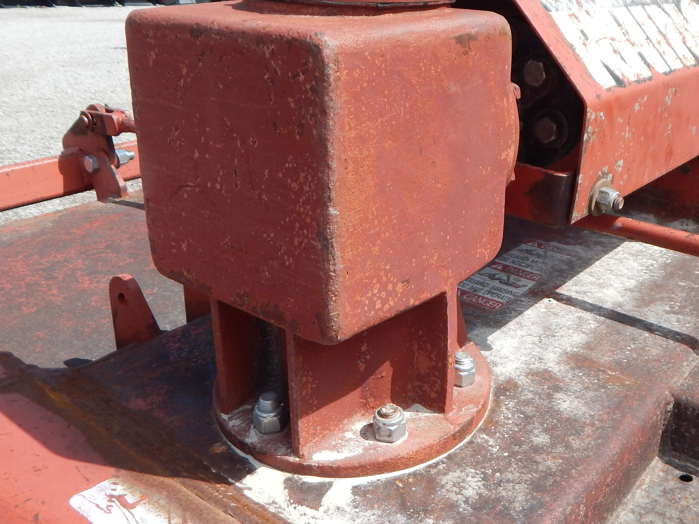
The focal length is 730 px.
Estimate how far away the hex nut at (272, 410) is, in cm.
67.8
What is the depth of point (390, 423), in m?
0.658
